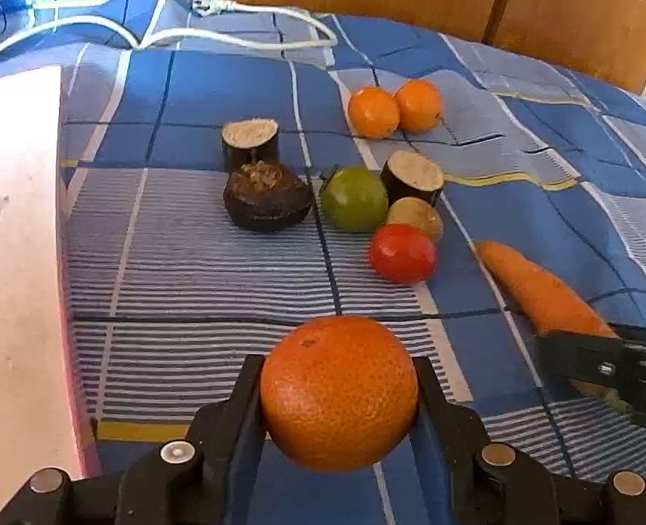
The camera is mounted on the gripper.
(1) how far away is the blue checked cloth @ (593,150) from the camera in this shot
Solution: About 35.6 cm from the camera.
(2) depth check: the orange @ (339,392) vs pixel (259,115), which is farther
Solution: My answer is pixel (259,115).
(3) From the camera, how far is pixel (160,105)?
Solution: Depth: 28.3 cm.
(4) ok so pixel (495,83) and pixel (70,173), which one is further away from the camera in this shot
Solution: Farther: pixel (495,83)
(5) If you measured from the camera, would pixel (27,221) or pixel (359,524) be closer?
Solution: That would be pixel (359,524).
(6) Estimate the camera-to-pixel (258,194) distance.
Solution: Close to 20.4 cm.
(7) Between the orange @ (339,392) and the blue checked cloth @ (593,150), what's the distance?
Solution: Roughly 38.8 cm in a straight line.
